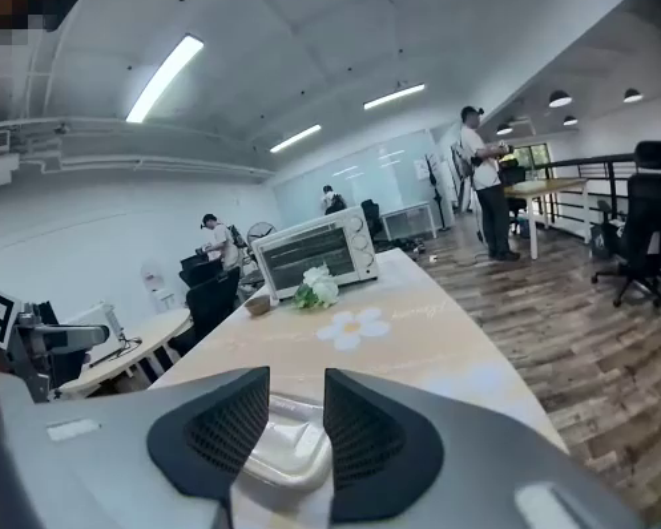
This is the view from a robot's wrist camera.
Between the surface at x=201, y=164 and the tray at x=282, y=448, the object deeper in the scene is the surface at x=201, y=164.
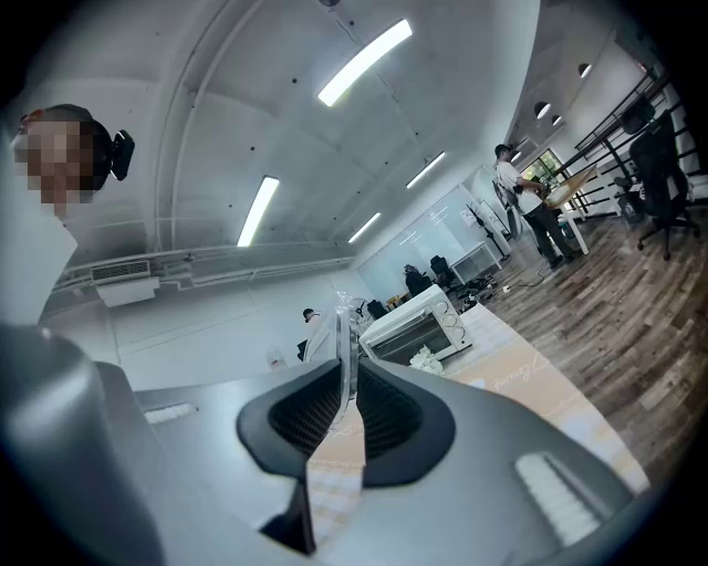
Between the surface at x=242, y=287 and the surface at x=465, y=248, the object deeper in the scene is the surface at x=465, y=248.
